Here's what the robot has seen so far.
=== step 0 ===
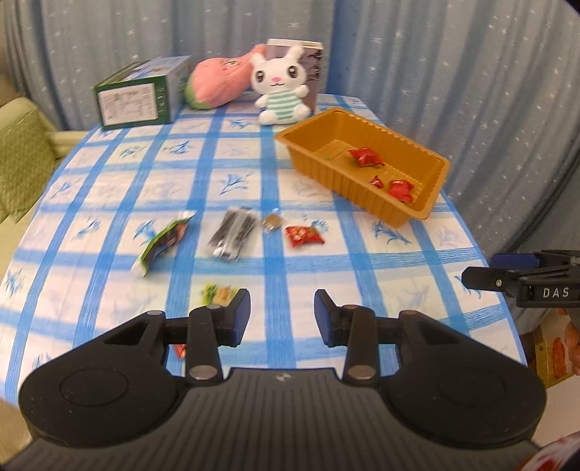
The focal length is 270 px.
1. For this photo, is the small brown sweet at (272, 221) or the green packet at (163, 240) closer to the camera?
the green packet
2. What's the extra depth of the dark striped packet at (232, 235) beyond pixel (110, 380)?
about 29 cm
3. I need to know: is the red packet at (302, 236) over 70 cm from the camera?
nope
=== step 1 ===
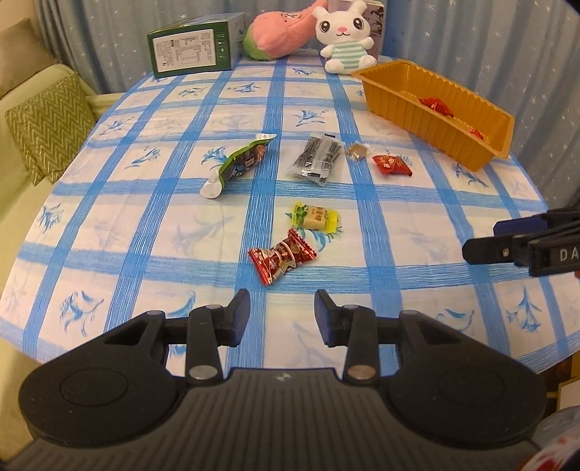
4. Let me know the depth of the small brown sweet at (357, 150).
about 34 cm
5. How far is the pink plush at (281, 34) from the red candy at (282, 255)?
about 57 cm
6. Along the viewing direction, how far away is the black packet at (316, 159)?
about 30 cm
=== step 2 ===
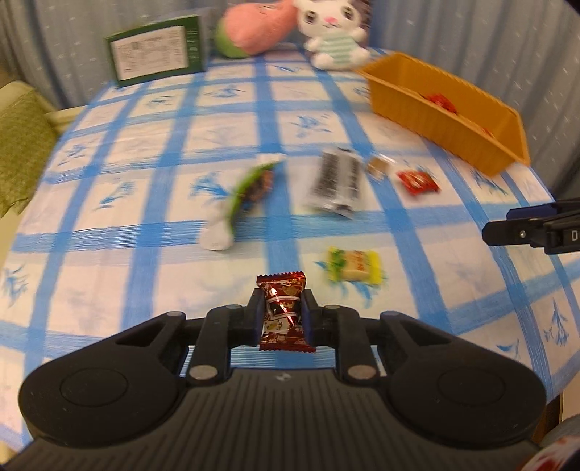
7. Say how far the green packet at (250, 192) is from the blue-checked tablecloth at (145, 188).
about 13 cm
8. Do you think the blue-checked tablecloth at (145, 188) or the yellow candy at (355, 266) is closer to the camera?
the yellow candy
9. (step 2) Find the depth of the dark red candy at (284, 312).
about 15 cm
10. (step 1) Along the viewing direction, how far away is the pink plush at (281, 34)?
about 53 cm
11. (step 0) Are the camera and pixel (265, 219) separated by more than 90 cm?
nope
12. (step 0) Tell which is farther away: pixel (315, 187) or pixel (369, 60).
pixel (369, 60)
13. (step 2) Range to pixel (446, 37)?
about 58 cm
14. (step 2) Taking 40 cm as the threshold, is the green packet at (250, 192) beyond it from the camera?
nope
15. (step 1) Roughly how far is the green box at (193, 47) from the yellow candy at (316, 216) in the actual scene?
about 53 cm
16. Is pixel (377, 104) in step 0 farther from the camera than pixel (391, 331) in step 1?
yep
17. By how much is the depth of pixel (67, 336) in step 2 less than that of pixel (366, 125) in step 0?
35 cm
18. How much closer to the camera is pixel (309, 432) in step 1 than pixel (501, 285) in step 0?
12 cm
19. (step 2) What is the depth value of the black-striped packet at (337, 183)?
about 25 cm
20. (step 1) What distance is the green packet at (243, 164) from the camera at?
about 30 cm
